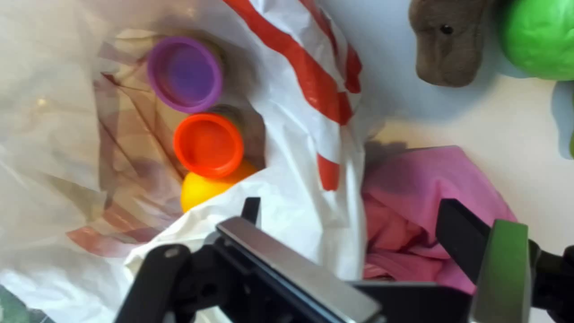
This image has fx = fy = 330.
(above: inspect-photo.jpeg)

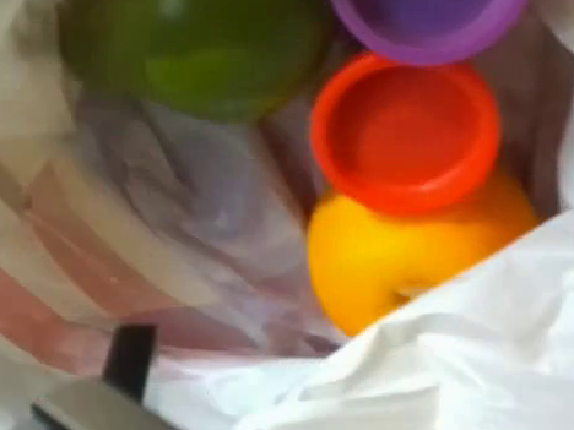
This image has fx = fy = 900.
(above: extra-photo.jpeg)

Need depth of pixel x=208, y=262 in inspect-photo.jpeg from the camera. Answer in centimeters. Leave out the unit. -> 10.8
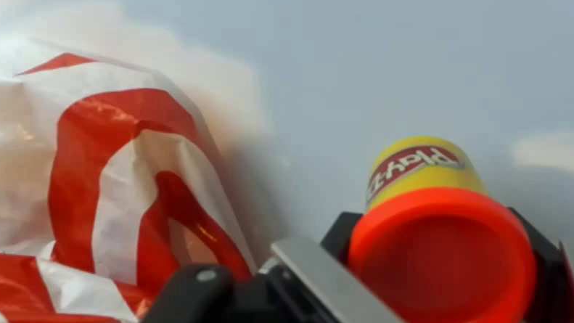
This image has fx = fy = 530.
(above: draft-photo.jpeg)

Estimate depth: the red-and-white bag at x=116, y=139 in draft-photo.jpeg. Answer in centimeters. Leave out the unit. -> 20.1
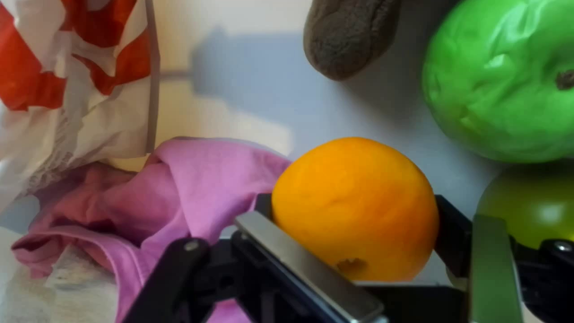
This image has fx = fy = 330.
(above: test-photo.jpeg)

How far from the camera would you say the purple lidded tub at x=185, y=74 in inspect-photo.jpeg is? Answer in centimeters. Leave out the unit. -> 22.2
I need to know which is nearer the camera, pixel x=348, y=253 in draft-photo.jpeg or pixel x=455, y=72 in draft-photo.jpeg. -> pixel x=348, y=253 in draft-photo.jpeg
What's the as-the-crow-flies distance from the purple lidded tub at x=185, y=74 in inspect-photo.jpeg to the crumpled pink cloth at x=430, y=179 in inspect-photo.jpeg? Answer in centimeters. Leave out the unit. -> 19.6
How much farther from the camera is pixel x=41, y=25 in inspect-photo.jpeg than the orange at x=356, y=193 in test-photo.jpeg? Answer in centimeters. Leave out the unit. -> 7.2
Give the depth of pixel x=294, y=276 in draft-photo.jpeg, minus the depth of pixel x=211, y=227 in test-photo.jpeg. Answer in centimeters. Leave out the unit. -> -4.7
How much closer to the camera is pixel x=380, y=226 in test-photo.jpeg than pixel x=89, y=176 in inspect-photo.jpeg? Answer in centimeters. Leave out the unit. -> 15.9
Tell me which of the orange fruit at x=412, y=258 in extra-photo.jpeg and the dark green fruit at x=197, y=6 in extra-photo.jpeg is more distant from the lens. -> orange fruit
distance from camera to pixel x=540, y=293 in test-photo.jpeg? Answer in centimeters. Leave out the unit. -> 11.4
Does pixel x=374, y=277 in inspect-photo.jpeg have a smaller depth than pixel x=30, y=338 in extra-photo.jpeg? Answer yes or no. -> Yes.
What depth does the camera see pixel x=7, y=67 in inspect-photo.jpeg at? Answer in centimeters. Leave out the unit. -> 20.0
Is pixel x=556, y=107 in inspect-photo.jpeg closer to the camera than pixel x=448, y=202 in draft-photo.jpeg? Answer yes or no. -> No.
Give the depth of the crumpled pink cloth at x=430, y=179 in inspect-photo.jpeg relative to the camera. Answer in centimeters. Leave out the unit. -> 25.4
